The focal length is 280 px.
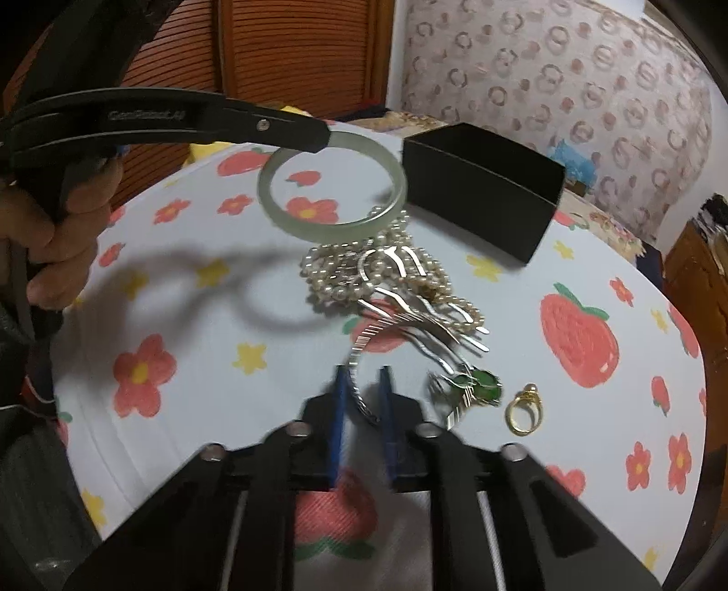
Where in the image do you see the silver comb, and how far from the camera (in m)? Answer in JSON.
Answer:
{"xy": [396, 298], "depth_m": 0.157}

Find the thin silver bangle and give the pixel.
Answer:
[360, 364]

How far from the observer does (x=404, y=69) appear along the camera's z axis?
5.248 feet

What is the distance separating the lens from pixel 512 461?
0.060m

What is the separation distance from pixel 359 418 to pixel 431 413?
3.4 cm

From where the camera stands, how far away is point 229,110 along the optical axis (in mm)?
72

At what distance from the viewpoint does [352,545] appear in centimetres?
8.5

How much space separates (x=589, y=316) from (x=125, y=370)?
1.057 ft

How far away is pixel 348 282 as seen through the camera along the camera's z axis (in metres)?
0.153

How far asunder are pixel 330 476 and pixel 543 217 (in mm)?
191

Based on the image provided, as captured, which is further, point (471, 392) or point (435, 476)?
point (471, 392)

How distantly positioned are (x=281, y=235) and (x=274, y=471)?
17.3cm

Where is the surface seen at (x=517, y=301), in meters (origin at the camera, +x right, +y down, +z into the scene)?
(0.103, -0.003, 0.167)

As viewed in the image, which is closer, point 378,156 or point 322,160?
point 378,156

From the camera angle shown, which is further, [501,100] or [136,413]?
[501,100]

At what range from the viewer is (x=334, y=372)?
0.136 metres

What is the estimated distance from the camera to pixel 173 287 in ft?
0.542

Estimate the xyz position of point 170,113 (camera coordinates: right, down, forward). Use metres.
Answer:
(-0.059, -0.059, 0.055)

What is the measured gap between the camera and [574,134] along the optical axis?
1168mm
